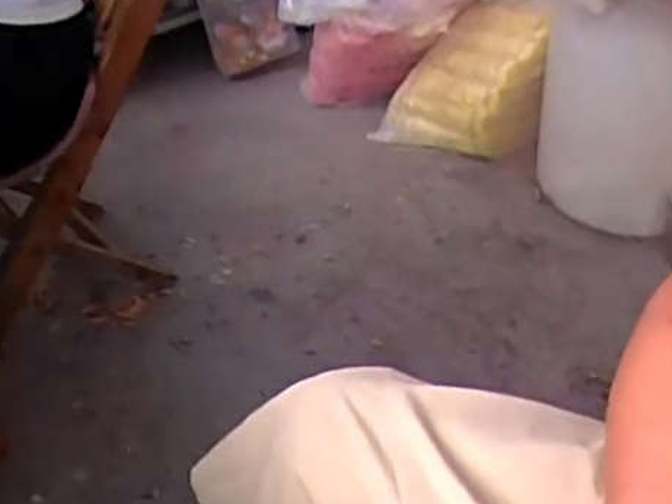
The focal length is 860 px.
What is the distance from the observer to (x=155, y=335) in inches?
49.47

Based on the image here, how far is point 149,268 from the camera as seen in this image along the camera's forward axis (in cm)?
129.8

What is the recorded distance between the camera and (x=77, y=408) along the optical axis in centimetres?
114.2

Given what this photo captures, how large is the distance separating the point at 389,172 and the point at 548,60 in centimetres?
32.3

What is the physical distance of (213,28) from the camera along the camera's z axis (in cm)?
170.6

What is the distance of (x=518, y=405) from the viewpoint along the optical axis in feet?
1.920

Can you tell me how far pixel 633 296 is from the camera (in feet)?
4.401

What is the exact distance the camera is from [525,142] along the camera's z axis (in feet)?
5.042

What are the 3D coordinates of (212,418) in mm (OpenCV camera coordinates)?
(-163, 220, 1136)

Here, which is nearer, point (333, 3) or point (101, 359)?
point (101, 359)

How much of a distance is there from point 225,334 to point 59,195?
32.8 cm

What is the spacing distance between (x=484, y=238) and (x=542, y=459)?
91.6 centimetres

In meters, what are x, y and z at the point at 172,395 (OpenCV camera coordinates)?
(-0.220, 0.193, 1.162)

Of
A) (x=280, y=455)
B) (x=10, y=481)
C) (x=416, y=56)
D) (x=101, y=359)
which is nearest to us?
(x=280, y=455)

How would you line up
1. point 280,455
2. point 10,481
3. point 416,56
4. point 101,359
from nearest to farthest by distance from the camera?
point 280,455, point 10,481, point 101,359, point 416,56

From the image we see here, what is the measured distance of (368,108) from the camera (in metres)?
1.635

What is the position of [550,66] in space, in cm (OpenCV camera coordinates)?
(35.3, -30.6, 142.5)

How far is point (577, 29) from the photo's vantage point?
1.230m

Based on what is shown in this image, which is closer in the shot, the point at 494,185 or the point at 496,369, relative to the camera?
the point at 496,369

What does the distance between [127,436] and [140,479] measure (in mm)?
67

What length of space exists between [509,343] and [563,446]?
0.771m

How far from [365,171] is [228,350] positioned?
1.467 feet

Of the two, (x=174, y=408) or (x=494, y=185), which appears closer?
(x=174, y=408)
